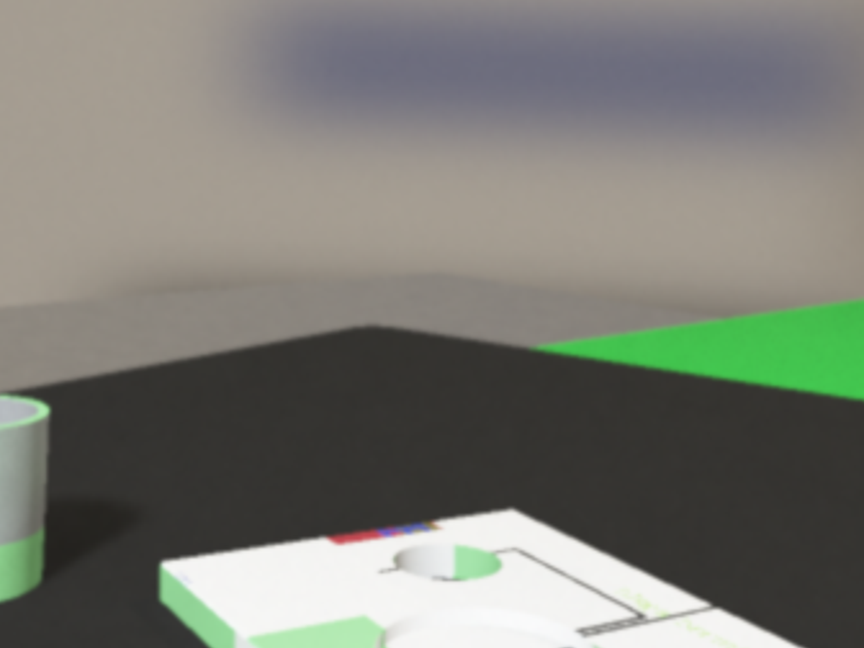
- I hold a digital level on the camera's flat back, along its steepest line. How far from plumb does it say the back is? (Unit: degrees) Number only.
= 9
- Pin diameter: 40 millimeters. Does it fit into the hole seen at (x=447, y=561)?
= No.
